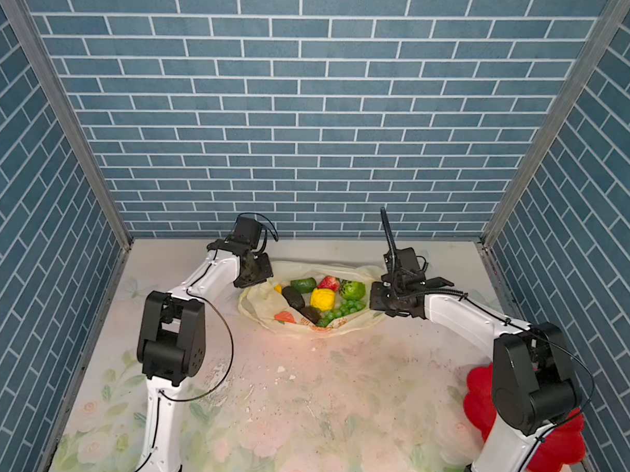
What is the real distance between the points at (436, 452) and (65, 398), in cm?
88.9
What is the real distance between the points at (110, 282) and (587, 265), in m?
1.272
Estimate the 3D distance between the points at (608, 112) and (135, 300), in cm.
122.2
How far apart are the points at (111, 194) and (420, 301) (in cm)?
92.6
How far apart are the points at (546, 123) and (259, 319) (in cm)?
87.1
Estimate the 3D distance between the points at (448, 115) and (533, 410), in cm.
74.0
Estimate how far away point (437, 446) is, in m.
0.838
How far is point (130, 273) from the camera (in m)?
1.188
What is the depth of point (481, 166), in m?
1.067
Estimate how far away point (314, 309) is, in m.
1.028
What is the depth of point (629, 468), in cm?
76.2
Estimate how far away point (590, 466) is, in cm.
85.8
